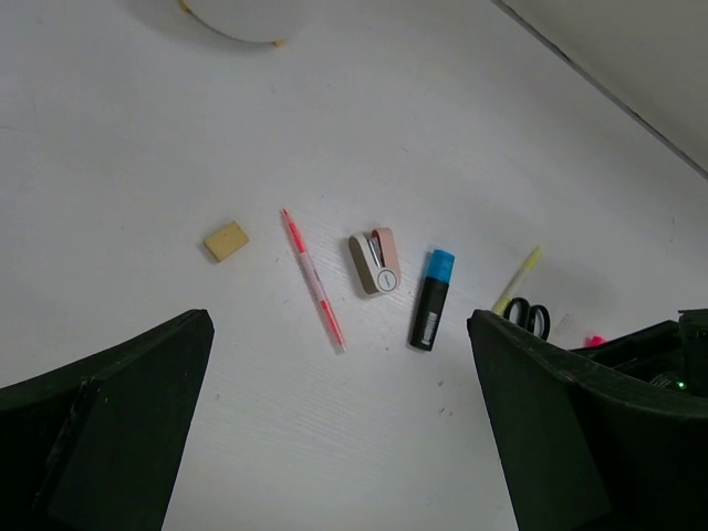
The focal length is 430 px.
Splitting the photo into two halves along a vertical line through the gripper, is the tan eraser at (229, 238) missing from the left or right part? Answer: right
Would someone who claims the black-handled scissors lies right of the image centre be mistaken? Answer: no
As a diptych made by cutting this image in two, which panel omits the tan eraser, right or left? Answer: right
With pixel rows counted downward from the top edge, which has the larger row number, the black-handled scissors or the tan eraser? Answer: the black-handled scissors
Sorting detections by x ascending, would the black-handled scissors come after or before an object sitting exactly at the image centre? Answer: after
